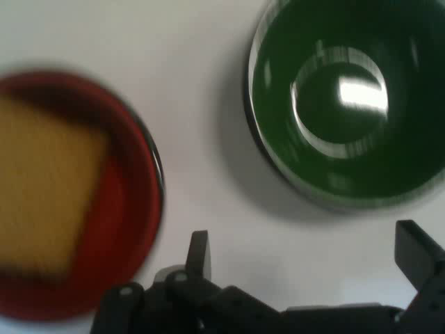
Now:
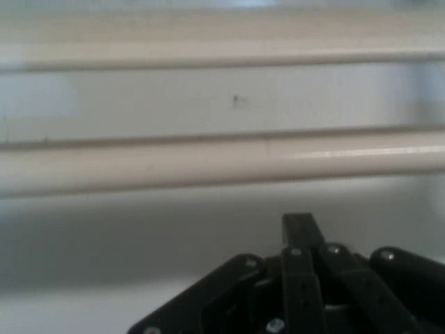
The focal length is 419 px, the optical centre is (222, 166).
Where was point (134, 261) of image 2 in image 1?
out of view
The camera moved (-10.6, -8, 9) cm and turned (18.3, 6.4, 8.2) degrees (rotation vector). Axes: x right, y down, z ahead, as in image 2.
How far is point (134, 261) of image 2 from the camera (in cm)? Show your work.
Same point in image 1: out of view, so can't triangulate
Estimated depth ≈ 28.5 cm
